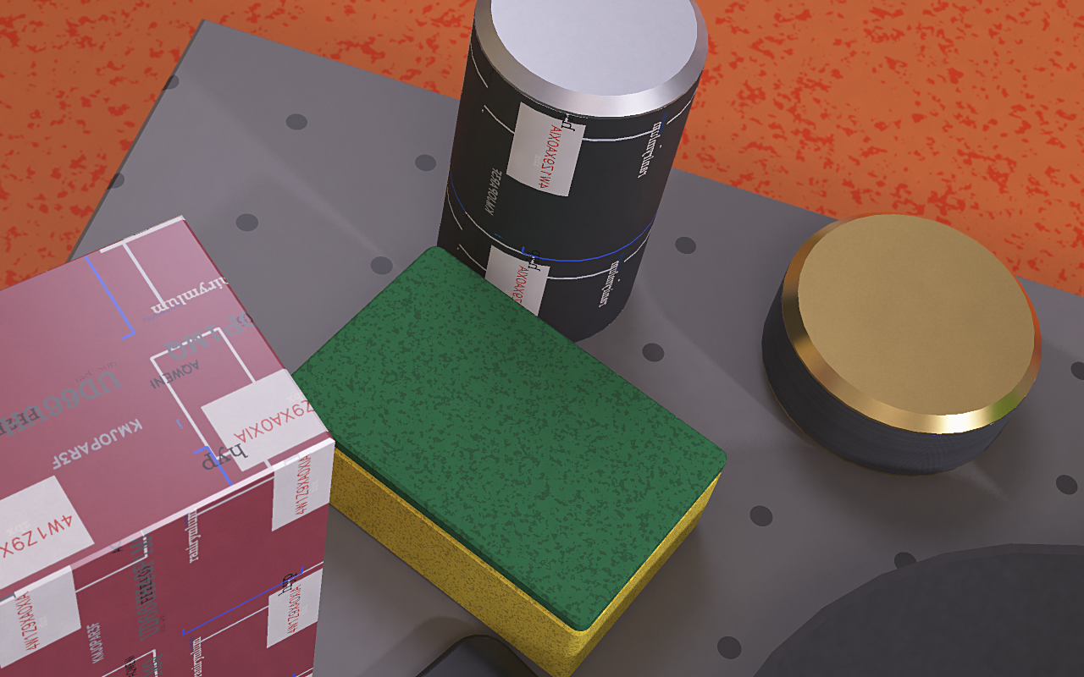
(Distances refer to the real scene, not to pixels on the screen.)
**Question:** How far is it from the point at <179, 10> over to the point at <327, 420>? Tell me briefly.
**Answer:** roughly 1010 millimeters

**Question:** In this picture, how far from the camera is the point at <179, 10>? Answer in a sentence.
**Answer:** It's roughly 1446 millimeters from the lens.

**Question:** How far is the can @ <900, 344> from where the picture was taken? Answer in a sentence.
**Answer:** The can @ <900, 344> sits about 557 millimeters away.

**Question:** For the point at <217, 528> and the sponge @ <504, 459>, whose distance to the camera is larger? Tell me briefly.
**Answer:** the sponge @ <504, 459>

